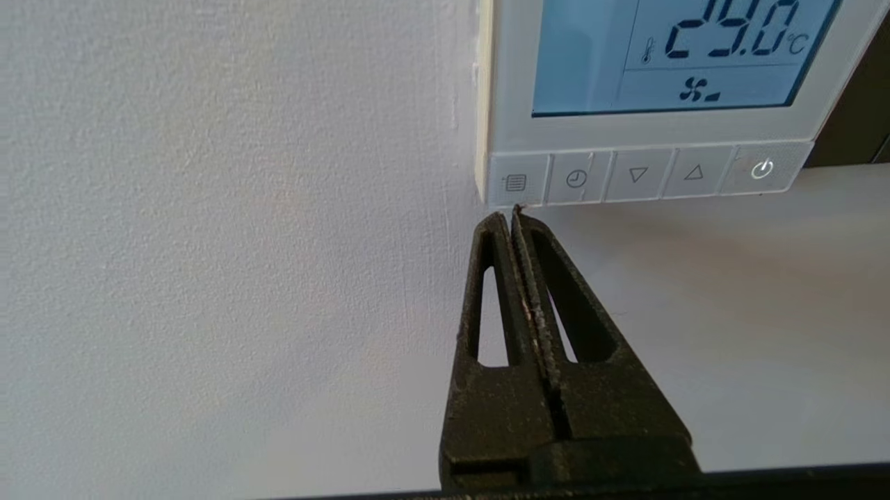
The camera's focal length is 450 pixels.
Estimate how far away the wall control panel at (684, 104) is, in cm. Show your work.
Real size ≈ 8.8 cm
Edge pixels: (478, 104), (835, 104)
Size in pixels = 835 − 478 = 357 px
Distance from the camera = focal length × real size / size in pixels = 450 × 8.8 / 357 = 11.1 cm
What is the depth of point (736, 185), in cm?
12.1
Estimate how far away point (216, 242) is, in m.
0.136
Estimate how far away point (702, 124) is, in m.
0.110
